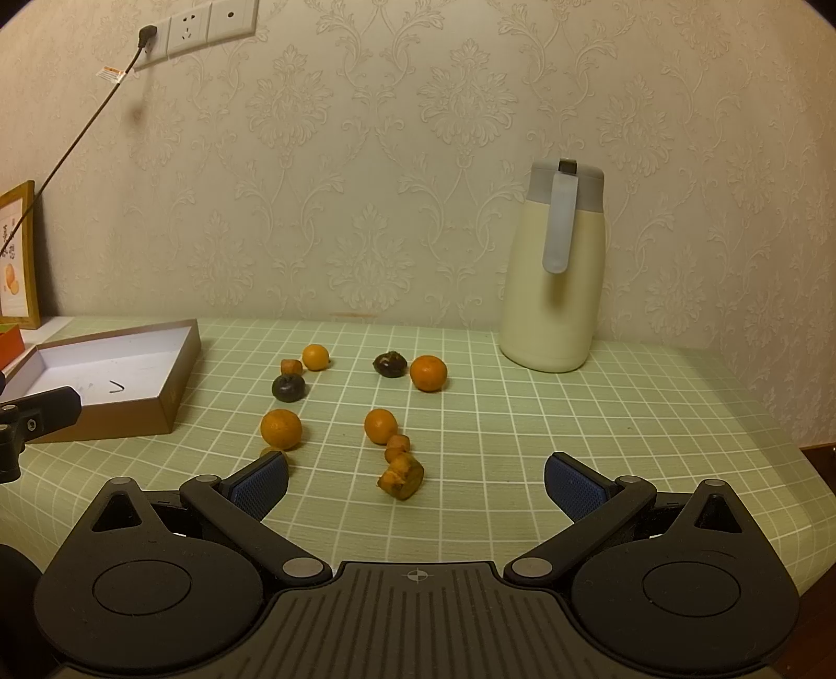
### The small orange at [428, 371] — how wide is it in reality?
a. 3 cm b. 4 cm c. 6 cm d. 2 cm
b

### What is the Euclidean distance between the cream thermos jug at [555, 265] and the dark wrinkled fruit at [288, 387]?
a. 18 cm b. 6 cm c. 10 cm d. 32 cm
d

